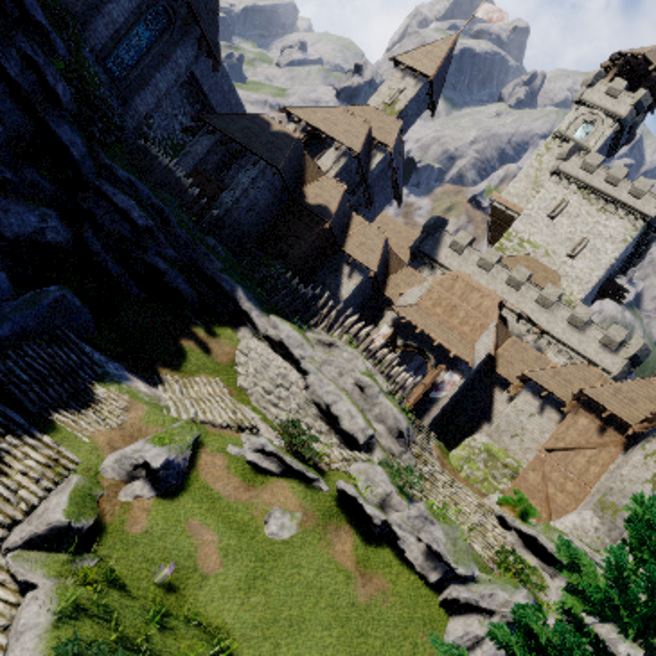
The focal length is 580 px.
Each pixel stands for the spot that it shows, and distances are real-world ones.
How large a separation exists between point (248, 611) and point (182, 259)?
58.6ft

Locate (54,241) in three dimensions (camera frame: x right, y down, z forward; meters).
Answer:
(-11.35, -3.39, 24.19)

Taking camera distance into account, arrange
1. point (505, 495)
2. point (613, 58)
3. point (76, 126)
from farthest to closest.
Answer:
point (613, 58), point (505, 495), point (76, 126)

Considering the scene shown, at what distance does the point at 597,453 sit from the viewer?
28210 mm

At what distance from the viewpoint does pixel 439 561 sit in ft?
58.9

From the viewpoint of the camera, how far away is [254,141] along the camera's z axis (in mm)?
35921

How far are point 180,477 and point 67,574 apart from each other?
5.19 meters

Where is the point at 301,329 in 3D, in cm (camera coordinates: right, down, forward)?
(-143, 29, 2956)

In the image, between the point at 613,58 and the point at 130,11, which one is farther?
the point at 613,58

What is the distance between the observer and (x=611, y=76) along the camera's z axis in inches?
2596

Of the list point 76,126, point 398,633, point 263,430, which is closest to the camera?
point 398,633

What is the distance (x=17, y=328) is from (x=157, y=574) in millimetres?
10749

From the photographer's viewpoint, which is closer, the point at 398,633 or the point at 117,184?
the point at 398,633

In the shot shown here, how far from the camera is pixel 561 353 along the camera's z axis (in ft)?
158

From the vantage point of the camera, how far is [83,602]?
1210 cm

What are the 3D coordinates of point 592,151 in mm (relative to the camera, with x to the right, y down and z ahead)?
(24970, -16118, 58708)

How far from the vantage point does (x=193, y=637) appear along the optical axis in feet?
44.2

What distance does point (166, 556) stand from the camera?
15.4m

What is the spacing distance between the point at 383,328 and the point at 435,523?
18772 mm

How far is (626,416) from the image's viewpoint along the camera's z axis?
92.8 feet

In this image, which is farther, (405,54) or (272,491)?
(405,54)

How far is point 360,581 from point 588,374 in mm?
22176

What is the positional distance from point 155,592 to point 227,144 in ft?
92.4
